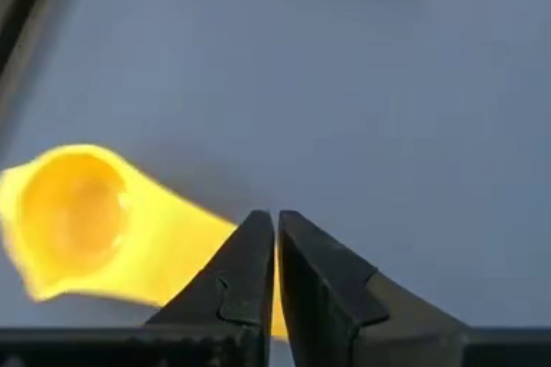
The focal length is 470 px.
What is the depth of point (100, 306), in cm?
18.6
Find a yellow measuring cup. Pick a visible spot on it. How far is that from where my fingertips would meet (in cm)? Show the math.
Where the fingertips would meet: at (275, 230), depth: about 11.0 cm
Yellow measuring cup: at (106, 237), depth: about 17.9 cm
Forward = object depth - fingertip depth = 17.9 - 11.0 = 6.9 cm
Right of the fingertips: about -5.8 cm
Down from the fingertips: about 1.5 cm
Straight-line distance = sqrt(forward^2 + right^2 + down^2) = sqrt(6.9^2 + (-5.8)^2 + 1.5^2) = 9.1 cm
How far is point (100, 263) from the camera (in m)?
0.173
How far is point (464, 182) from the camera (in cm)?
17.4
